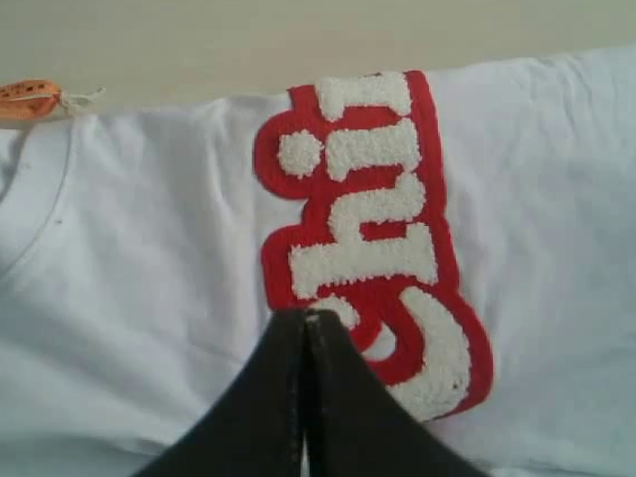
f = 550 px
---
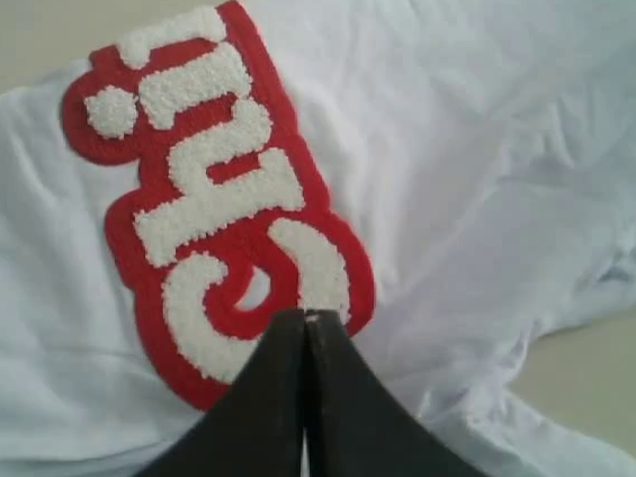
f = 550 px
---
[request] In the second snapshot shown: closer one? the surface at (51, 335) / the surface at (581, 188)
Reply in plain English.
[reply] Pretty sure it's the surface at (51, 335).
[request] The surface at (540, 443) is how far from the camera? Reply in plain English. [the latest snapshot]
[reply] Looks like 22.4 cm.
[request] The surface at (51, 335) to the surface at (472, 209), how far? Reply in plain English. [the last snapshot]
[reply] About 18.1 cm apart.
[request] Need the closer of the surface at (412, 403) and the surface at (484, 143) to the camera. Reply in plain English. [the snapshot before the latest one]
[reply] Looks like the surface at (412, 403).
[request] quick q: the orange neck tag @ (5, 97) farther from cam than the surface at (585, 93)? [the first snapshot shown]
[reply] No
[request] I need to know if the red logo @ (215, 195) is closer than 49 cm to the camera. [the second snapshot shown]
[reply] Yes
